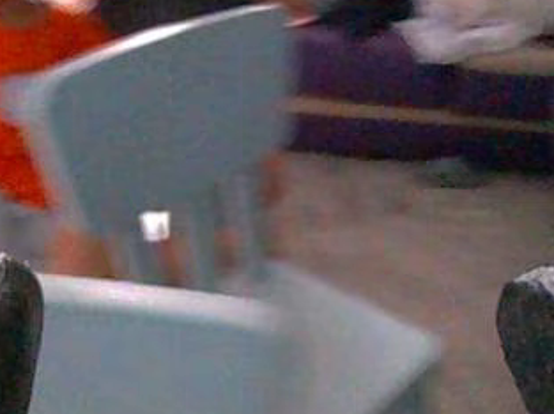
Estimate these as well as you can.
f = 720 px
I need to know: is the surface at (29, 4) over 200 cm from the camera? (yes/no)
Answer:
No
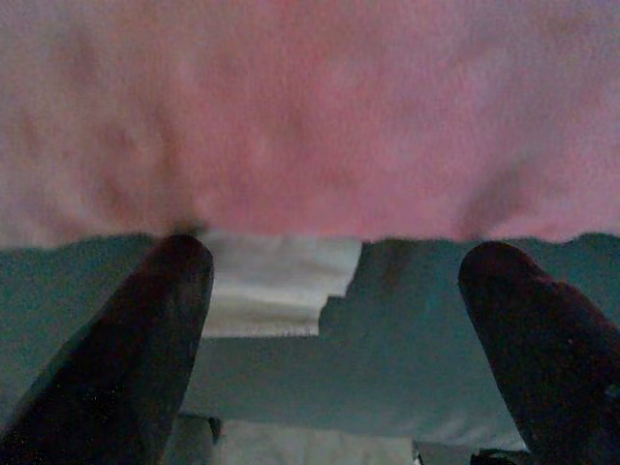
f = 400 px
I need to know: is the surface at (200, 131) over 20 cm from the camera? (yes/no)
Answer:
No
